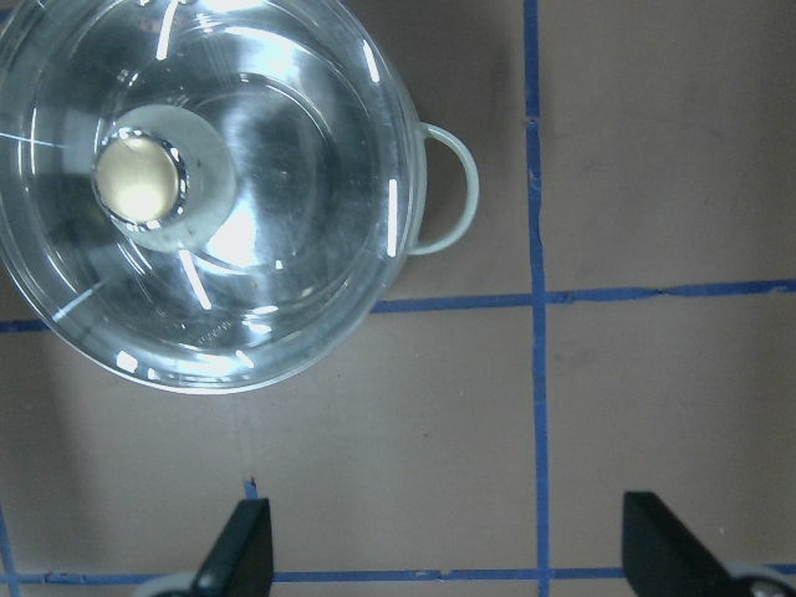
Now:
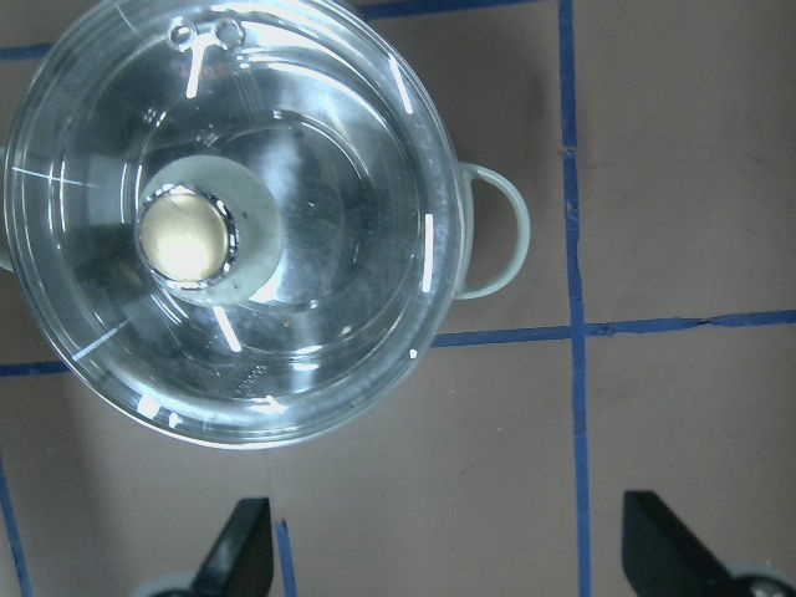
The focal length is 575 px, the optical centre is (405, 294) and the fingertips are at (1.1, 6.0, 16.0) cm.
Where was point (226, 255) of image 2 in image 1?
[177, 198]
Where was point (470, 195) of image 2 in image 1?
[423, 153]
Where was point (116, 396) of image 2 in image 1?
[94, 351]
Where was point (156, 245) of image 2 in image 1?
[110, 186]
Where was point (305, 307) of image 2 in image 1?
[271, 268]
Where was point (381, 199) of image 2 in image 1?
[344, 162]
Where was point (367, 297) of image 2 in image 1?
[330, 258]
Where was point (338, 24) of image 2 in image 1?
out of view
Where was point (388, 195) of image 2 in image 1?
[350, 158]
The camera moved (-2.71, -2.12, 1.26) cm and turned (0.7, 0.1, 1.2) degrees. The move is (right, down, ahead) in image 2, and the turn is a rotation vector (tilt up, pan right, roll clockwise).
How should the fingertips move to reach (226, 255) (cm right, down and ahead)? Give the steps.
Same point in image 1: (177, 198)
Lens distortion: small
With the camera's turn undone = (177, 198) rotated by (-0.7, -0.1, -1.2) degrees = (174, 210)
Shift in x = 174 - 226 = -52 px
Pixels from centre = 174 - 405 = -231 px
Depth = (focal length * move right - pixels from centre * move ahead) / shift = (575 * (-2.71) - (-231) * 1.26) / (-52) = (-1558.25 - (-291.06)) / (-52) = -1267.19 / (-52) = 24.4 cm
Right of the camera = (x - centre x) * depth / focal length = (226 - 405) * 24.4 / 575 = -7.6 cm
Down from the camera = (y - centre y) * depth / focal length = (255 - 294) * 24.4 / 575 = -1.7 cm
Offset = (right, down, depth) - fingertips = (-7.6, -1.7, 24.4) - (1.1, 6.0, 16.0) = (-8.7, -7.7, 8.4) cm
Between the fingers? no
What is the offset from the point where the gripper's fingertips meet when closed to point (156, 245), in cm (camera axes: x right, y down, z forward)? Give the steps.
Same point in image 1: (110, 186)
Lens distortion: small
With the camera's turn undone = (110, 186) rotated by (-0.7, -0.1, -1.2) degrees = (107, 199)
Shift in x = 107 - 156 = -49 px
Pixels from centre = 107 - 405 = -298 px
Depth = (focal length * move right - pixels from centre * move ahead) / shift = (575 * (-2.71) - (-298) * 1.26) / (-49) = (-1558.25 - (-375.48)) / (-49) = -1182.77 / (-49) = 24.1 cm
Right of the camera = (x - centre x) * depth / focal length = (156 - 405) * 24.1 / 575 = -10.4 cm
Down from the camera = (y - centre y) * depth / focal length = (245 - 294) * 24.1 / 575 = -2.1 cm
Offset = (right, down, depth) - fingertips = (-10.4, -2.1, 24.1) - (1.1, 6.0, 16.0) = (-11.5, -8.1, 8.1) cm
Between the fingers? no
